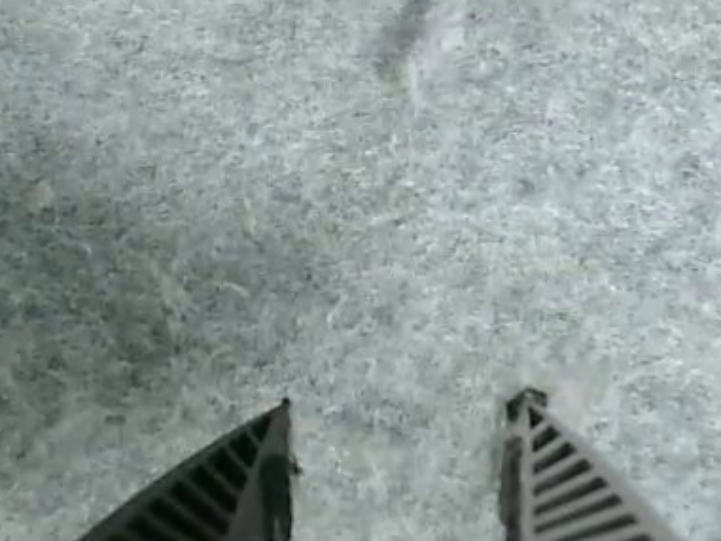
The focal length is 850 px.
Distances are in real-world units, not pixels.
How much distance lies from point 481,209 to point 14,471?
117 millimetres

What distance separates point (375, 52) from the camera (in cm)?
21.2

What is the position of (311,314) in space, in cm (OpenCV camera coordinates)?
(-1.1, 1.0, 18.5)

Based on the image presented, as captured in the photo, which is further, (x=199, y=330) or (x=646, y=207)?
(x=646, y=207)

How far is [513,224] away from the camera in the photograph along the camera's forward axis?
20.2 cm

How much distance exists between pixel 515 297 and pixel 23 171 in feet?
0.371

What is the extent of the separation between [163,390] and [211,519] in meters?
0.072

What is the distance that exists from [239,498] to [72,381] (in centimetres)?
7.8

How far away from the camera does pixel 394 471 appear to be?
0.176 m

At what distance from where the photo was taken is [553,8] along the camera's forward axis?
227mm

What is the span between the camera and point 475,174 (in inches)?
8.06

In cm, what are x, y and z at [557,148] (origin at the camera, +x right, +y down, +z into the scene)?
(4.8, -2.9, 21.2)

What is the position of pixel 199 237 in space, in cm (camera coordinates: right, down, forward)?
(-3.5, -0.7, 18.7)

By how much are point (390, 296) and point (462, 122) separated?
0.049m

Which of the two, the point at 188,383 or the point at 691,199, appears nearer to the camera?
the point at 188,383

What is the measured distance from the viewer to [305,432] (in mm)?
176

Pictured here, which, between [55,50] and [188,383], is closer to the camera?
[188,383]

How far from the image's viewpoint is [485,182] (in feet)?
0.671

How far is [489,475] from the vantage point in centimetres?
17.9

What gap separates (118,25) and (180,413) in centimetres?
9.4

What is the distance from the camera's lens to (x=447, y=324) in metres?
0.190
